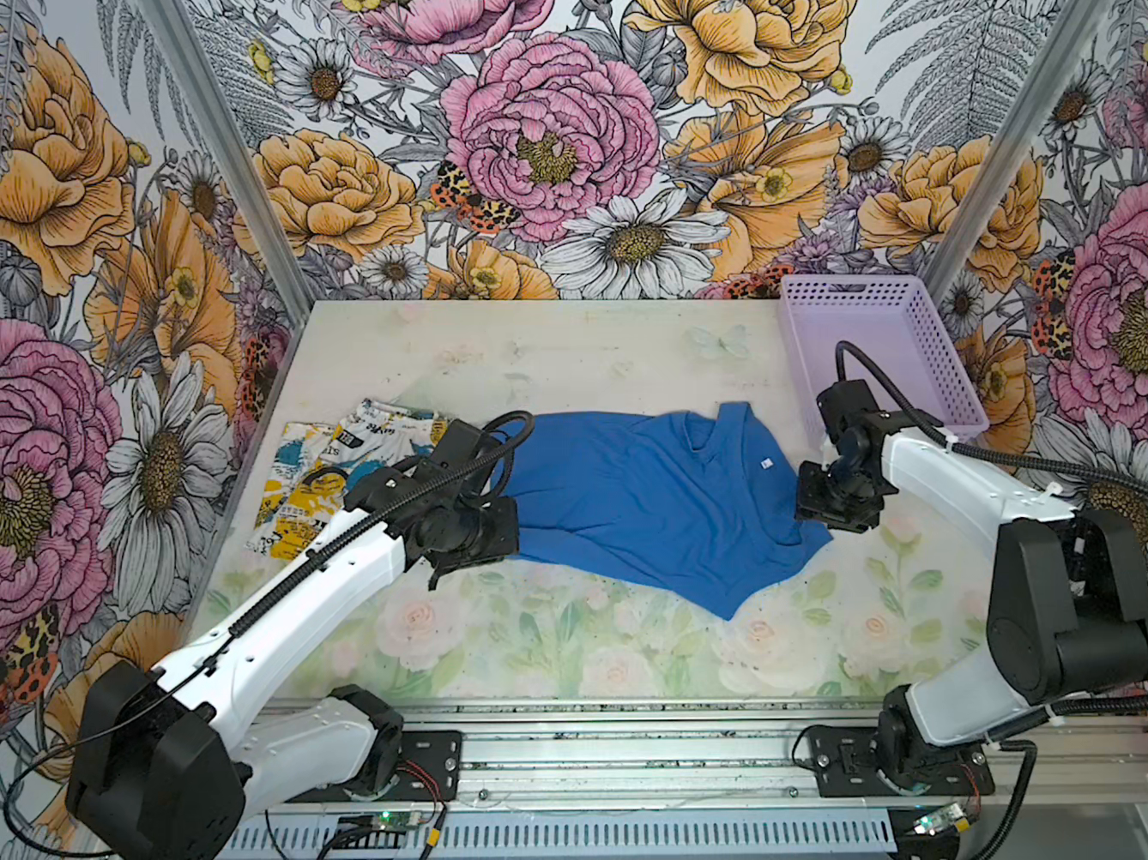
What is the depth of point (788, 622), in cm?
87.0
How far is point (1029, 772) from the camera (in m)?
0.691
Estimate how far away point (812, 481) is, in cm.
83.8
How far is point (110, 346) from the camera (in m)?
0.771
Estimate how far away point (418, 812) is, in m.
0.722
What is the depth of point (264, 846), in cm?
70.9
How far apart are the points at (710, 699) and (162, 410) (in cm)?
80.5
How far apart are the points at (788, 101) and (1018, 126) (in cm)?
34.5
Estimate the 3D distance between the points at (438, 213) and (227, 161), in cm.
32.3
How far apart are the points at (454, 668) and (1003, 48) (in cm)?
112.1
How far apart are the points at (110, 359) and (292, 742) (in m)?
0.507
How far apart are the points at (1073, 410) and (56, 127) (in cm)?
129.7
